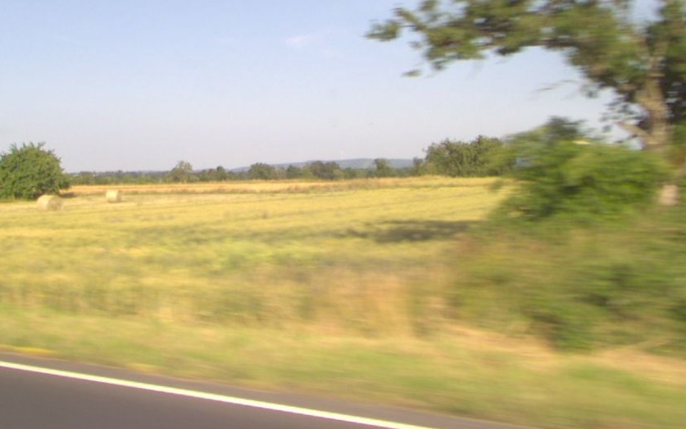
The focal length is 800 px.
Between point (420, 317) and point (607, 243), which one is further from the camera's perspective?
point (607, 243)

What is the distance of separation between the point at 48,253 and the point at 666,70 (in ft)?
49.7

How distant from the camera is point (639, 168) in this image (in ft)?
48.6

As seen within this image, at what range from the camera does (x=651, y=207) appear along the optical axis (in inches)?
540

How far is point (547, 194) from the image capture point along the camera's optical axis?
50.8 ft

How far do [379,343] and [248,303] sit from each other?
3.29m

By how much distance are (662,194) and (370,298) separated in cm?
778

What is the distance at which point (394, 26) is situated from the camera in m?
16.2

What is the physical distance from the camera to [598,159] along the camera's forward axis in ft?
47.6

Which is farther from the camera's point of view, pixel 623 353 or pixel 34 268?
pixel 34 268

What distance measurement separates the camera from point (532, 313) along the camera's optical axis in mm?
9833

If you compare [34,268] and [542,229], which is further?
[34,268]

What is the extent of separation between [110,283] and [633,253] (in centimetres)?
779

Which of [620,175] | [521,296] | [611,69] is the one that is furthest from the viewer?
[620,175]

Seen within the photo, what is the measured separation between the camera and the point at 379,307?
1045 cm

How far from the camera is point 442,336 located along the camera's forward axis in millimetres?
9833

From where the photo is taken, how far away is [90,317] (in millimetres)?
11091

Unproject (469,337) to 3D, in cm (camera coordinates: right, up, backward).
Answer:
(146, -139, -972)

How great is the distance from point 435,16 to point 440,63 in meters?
0.86

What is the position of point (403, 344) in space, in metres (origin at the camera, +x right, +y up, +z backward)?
(0.66, -1.40, -9.16)

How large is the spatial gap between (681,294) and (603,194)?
20.9ft

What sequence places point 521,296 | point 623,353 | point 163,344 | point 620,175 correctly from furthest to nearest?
point 620,175, point 521,296, point 623,353, point 163,344

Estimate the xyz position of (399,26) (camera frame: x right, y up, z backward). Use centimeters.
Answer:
(111, 362, -1620)
